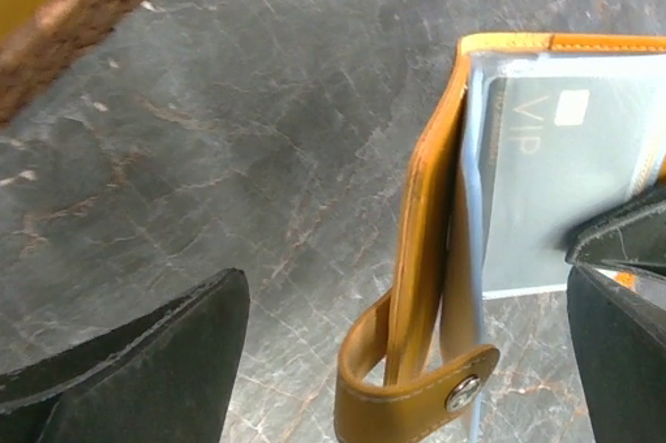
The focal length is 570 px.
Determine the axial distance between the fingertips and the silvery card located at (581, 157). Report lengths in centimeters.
4.2 cm ahead.
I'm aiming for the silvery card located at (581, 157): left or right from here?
The answer is right.
